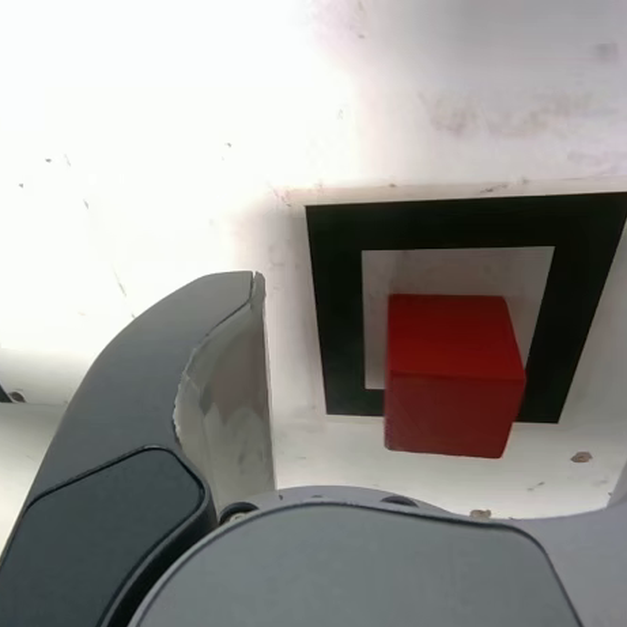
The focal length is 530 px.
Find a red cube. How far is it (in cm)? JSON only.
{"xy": [454, 366], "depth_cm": 16.5}
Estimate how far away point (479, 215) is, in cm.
16.7
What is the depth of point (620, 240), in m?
0.164
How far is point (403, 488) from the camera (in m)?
0.274
